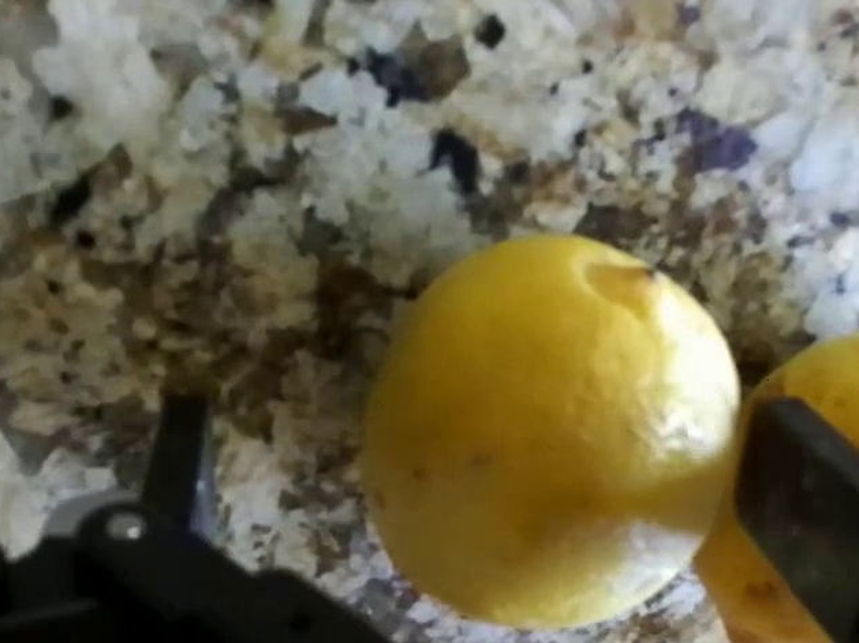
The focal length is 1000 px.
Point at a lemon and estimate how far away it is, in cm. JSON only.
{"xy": [552, 406], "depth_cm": 13.6}
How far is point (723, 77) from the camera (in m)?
0.171
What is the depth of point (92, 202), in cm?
16.4
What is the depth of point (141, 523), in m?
0.116
